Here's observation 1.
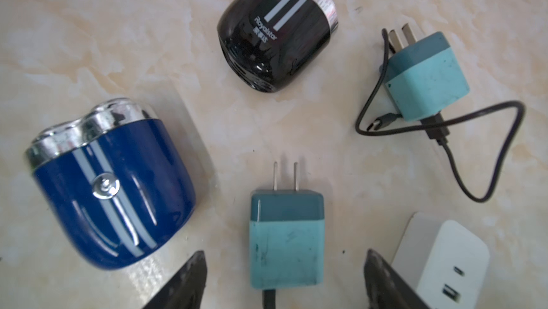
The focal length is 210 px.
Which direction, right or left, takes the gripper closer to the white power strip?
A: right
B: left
A: right

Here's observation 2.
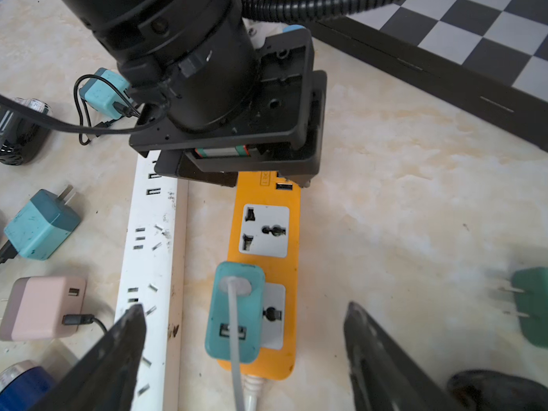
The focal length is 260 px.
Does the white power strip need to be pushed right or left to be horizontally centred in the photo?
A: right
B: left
A: right

